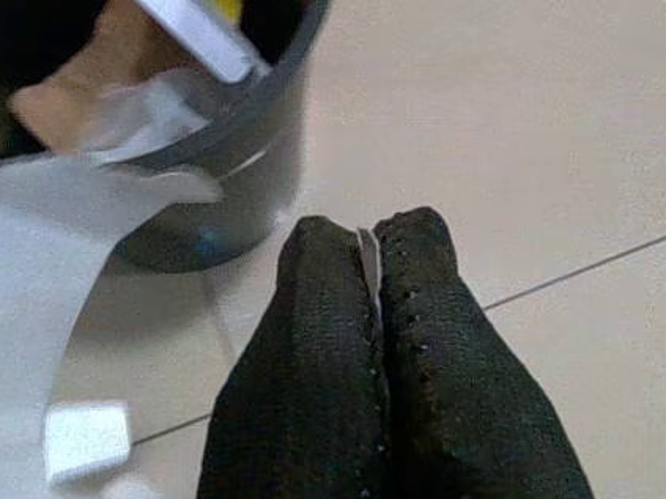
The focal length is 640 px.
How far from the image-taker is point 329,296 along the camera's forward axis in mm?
70

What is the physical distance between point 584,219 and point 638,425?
167 millimetres

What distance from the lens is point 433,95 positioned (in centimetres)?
56.9

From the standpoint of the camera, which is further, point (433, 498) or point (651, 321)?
point (651, 321)

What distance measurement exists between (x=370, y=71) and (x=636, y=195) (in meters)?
0.257

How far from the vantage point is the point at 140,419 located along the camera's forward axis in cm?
49.7

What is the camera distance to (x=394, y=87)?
56.8 centimetres

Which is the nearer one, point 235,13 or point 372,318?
point 372,318

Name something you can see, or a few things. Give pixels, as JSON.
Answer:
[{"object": "small white scrap", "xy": [82, 436]}]

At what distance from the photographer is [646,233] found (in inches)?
21.37

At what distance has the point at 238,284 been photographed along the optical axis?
20.68 inches

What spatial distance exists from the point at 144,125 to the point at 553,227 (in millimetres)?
344

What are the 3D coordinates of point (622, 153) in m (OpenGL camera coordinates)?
(0.256, 0.085, -0.561)

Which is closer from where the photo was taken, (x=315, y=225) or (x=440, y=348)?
(x=440, y=348)

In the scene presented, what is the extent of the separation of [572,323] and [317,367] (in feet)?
1.649

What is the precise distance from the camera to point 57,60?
46.6cm

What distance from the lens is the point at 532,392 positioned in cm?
6.4

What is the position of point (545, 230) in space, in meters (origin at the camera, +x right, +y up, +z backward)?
(0.180, 0.017, -0.542)
